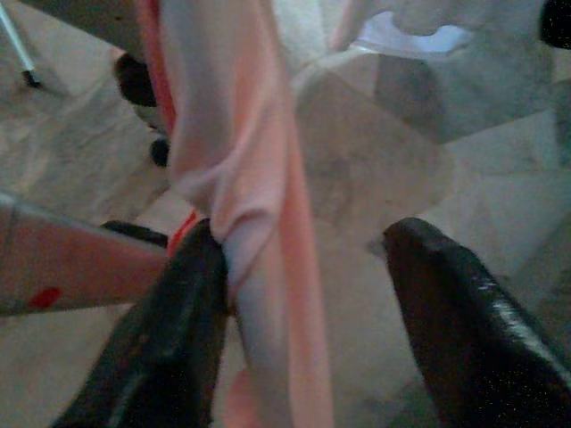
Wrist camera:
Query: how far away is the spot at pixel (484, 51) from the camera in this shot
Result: 88.5 cm
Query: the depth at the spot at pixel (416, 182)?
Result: 80.7 cm
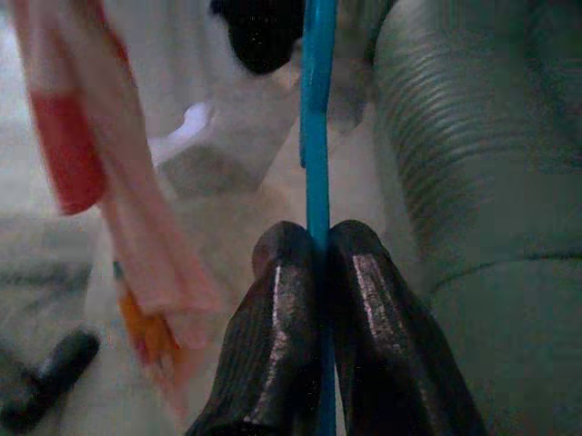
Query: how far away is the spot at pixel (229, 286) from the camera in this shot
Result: 78.5 cm
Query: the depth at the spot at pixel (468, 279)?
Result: 41.2 cm
